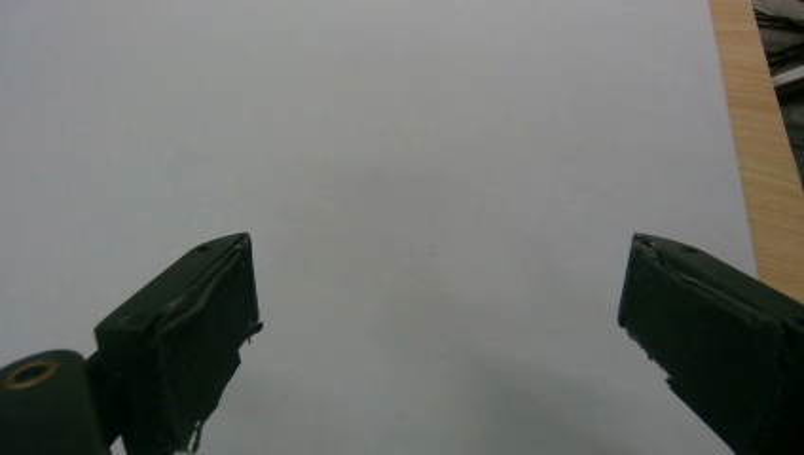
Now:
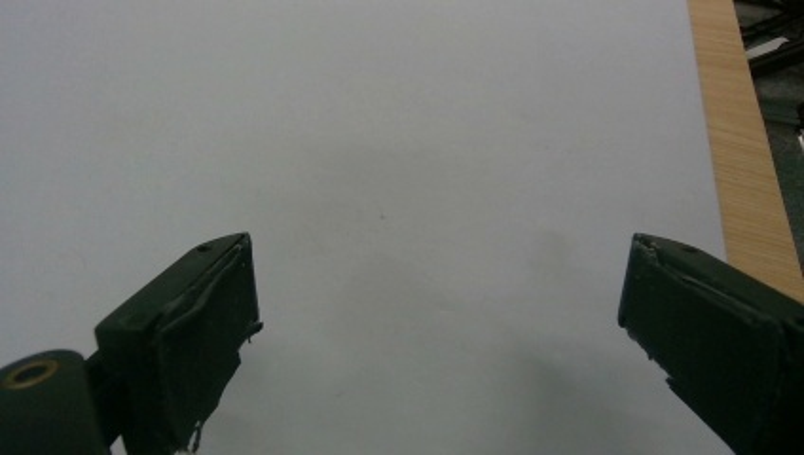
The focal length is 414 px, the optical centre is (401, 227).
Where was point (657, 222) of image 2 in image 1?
hidden
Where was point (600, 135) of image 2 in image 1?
[635, 177]
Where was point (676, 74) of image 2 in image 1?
[707, 118]
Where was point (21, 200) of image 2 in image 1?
[109, 230]
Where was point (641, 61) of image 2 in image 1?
[673, 105]
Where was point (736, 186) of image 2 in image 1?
[769, 226]
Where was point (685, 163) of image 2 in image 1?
[718, 205]
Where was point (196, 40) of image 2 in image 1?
[256, 82]
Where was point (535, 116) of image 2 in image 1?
[573, 158]
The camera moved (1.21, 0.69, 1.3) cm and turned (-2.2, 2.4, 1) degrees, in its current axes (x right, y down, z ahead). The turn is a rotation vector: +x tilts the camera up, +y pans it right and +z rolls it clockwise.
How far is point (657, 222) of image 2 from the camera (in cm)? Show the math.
Match in image 1: hidden, so can't triangulate
Estimated depth ≈ 14.5 cm
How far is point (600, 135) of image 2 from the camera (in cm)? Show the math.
Match in image 1: (635, 177)
Lens distortion: small
Corrected for the turn = (635, 177) rotated by (2.2, -2.4, -1) degrees = (613, 158)
Shift in y = 158 - 135 = 23 px
Pixels from centre = 158 - 227 = -69 px
Depth = (focal length · move down - pixels from centre · move ahead) / shift = (414 · 0.69 - (-69) · 1.3) / 23 = (285.66 - (-89.7)) / 23 = 375.36 / 23 = 16.3 cm
